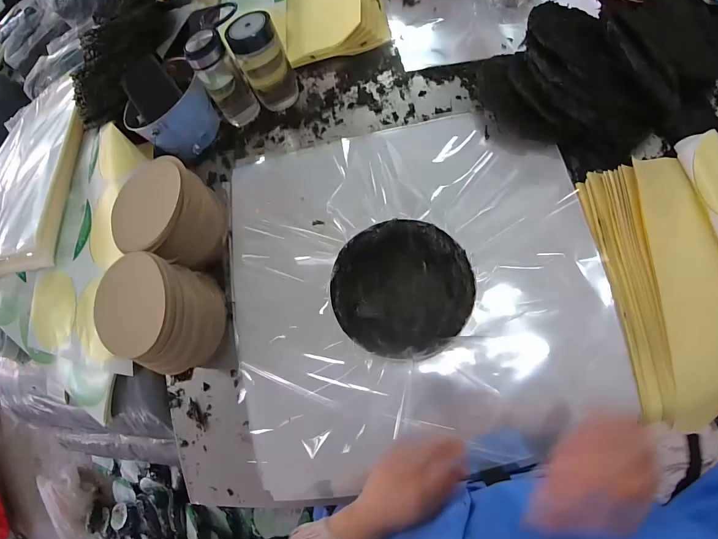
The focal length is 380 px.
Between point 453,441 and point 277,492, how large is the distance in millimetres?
287

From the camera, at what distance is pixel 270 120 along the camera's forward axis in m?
0.625

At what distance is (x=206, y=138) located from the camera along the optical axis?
624 mm

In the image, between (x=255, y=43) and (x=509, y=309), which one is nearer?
(x=509, y=309)

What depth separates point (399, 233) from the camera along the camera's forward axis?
0.466m

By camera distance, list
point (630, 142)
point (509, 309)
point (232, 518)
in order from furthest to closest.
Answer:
point (232, 518)
point (630, 142)
point (509, 309)

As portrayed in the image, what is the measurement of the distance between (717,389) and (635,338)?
0.675ft

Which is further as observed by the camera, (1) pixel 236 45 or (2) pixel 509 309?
(1) pixel 236 45

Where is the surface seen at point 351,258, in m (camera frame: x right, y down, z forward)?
(-0.009, -0.014, 0.470)

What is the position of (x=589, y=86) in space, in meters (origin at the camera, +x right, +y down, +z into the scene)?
(0.324, -0.258, 0.414)

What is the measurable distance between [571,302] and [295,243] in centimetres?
38.6

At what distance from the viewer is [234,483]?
0.471 meters

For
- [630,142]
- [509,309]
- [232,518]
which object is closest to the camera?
[509,309]

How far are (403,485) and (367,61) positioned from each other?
67.5cm

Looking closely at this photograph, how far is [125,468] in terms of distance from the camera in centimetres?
123.1

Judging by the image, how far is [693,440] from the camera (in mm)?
201

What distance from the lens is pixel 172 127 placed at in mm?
530

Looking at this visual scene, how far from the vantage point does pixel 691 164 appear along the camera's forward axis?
1.334 ft

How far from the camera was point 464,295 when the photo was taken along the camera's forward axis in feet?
1.426

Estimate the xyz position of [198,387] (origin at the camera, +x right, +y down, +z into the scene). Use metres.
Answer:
(-0.249, 0.182, 0.521)

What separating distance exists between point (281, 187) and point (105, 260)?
0.300 metres

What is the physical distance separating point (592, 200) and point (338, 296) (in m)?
0.371
